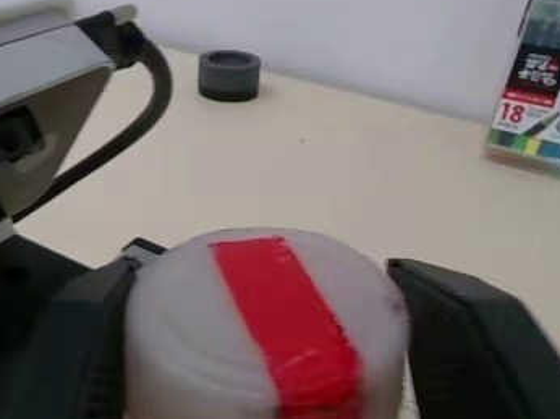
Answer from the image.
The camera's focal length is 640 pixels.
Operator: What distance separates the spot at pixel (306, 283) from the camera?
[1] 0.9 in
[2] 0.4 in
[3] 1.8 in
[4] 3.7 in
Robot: [4]
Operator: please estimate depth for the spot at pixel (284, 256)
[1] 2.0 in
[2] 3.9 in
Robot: [2]
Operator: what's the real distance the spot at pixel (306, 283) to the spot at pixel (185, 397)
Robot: 1.0 in
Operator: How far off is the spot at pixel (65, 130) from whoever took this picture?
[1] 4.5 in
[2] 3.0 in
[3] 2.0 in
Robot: [1]
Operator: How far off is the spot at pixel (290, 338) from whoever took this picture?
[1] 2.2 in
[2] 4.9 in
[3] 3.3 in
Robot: [3]
